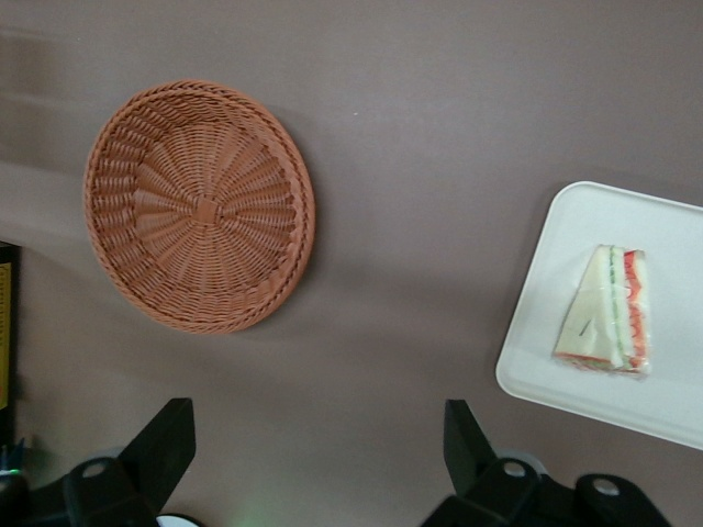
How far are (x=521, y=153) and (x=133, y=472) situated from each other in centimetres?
47.6

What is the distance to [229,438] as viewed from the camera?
0.612 metres

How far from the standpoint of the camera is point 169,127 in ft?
1.697

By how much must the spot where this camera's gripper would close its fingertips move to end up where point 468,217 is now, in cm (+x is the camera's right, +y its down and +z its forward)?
(14.6, -11.2, 33.6)

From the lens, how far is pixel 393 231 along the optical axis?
51.6 cm

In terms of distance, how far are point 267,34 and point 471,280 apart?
0.378 m

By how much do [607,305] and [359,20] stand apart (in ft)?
1.346

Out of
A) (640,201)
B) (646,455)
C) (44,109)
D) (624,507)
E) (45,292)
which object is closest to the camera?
(624,507)

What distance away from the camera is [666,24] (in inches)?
16.98

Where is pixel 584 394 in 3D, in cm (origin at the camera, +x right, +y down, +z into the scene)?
(28.0, 15.2, 51.4)

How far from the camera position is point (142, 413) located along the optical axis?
0.629 meters

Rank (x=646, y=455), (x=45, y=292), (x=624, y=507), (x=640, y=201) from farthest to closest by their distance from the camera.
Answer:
(x=45, y=292) > (x=646, y=455) > (x=640, y=201) > (x=624, y=507)

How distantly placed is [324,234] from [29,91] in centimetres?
43.7

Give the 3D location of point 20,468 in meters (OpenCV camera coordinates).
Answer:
(-0.535, 0.319, 0.681)

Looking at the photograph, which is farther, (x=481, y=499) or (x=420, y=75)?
(x=420, y=75)

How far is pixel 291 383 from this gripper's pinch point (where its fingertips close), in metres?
0.434

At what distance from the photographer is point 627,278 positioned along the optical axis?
45.9cm

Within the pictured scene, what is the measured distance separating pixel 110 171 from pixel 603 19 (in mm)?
580

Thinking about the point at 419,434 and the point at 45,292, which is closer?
the point at 419,434

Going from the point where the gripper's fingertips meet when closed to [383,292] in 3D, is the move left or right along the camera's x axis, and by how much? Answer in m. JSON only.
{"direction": "right", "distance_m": 0.049}

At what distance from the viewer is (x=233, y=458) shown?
24.30 inches

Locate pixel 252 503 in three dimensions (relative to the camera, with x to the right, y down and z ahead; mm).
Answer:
(-152, 347, 627)

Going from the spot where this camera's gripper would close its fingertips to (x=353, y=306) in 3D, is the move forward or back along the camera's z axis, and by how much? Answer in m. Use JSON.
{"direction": "forward", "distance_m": 0.380}

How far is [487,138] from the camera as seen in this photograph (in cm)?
47.9

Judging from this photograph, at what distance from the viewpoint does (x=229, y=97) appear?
0.461m

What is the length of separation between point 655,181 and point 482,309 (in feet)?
0.755

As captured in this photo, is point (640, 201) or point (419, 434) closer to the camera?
point (640, 201)
